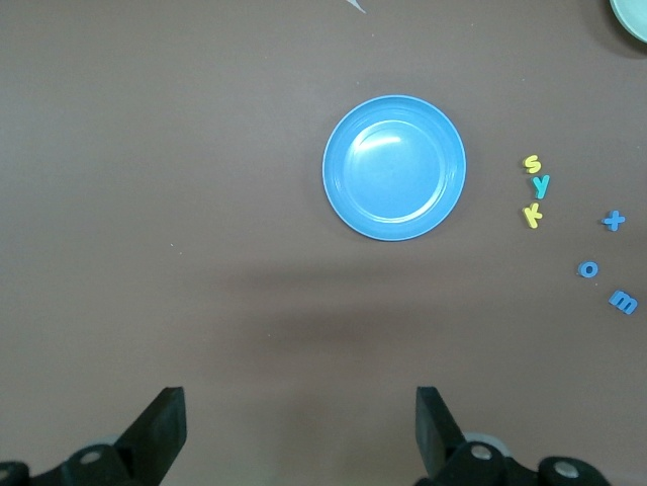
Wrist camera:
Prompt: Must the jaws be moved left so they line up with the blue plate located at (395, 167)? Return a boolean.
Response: False

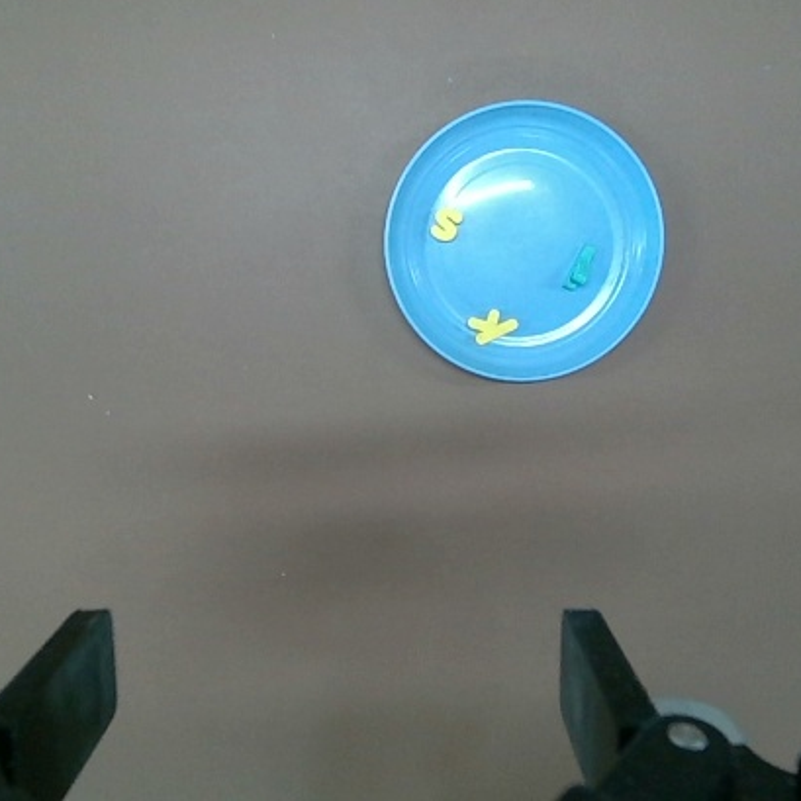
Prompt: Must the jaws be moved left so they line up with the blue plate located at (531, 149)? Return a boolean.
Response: False

